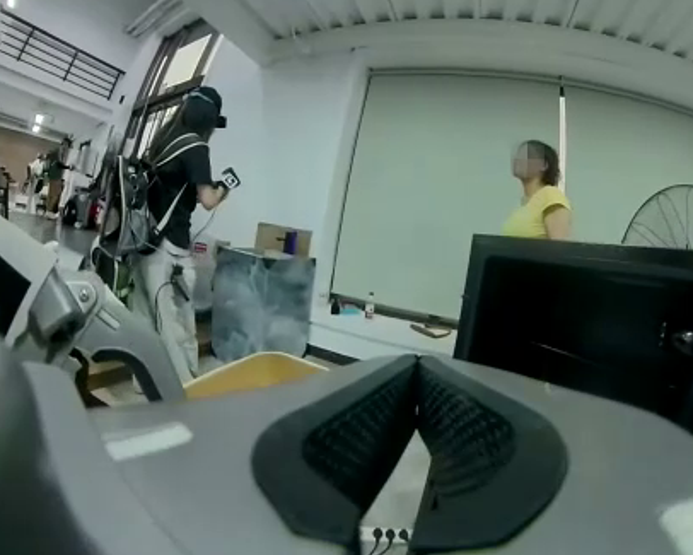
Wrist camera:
Is point column 500, row 89 in front of point column 263, row 200, as seen from the camera? Yes or no? yes
Is point column 265, row 64 in front of point column 449, row 327, as seen from the camera? Yes or no? no
How much distance lies between point column 627, row 168 and point column 265, row 64, point to point? Answer in a sentence. It's about 3.84 m.
Find out if point column 321, row 169 is farther than 1 m from the camera
Yes or no? yes
camera to point column 627, row 168 distance pls
Answer in a sentence. Its depth is about 1.12 m.
Would you say point column 366, row 151 lies more than 1 m from where the camera is? Yes or no? yes
